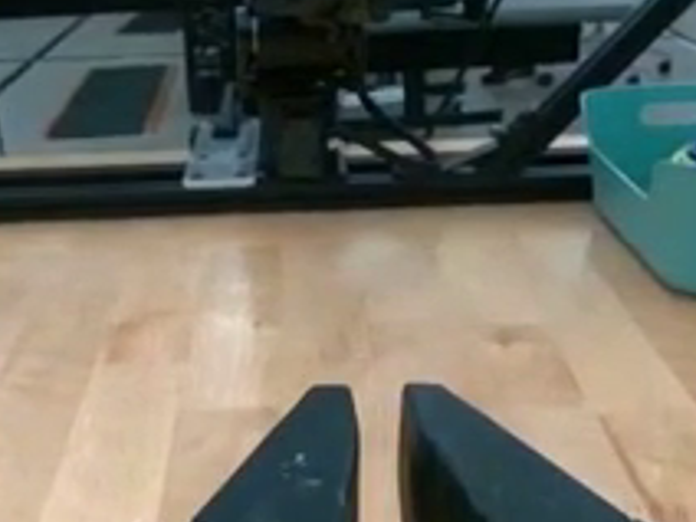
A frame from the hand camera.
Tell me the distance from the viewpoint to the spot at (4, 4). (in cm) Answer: Depth: 108.9 centimetres.
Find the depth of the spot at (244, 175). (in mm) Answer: Around 759 millimetres.
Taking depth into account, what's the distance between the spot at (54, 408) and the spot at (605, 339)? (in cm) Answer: Somewhere around 27.5 centimetres.
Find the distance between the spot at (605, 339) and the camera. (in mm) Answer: The spot at (605, 339) sits about 549 millimetres away.
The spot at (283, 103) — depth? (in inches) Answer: 29.4 inches, roughly.
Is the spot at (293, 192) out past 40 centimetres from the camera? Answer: yep
